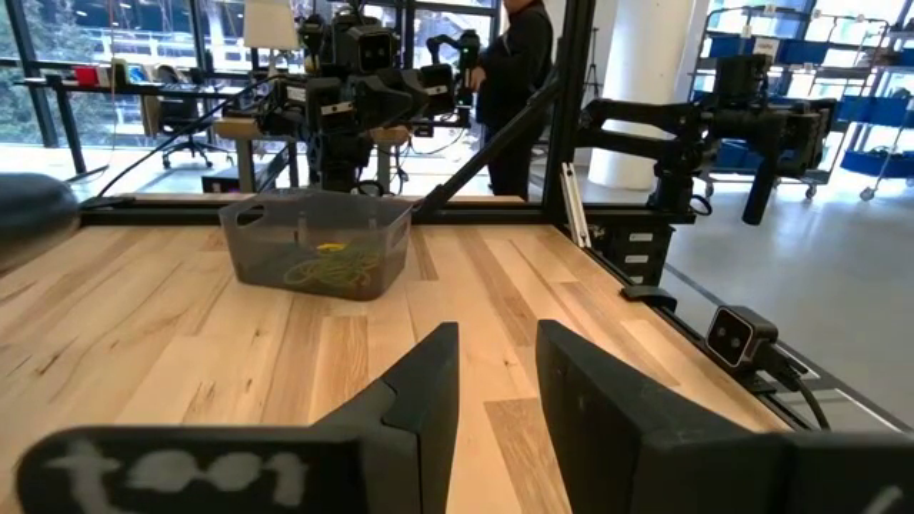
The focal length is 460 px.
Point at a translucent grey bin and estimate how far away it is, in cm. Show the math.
Location: (319, 242)
Edge pixels: (307, 291), (318, 192)
Span in the image = sqrt((318 - 307)^2 + (291 - 192)^2) = 100 px
Actual span ≈ 11.0 cm
Distance = focal length * actual span / span in the image = 460 * 11.0 / 100 = 50.6 cm
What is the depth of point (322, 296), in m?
0.507
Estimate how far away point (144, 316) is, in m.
0.449
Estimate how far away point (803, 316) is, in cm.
227.1
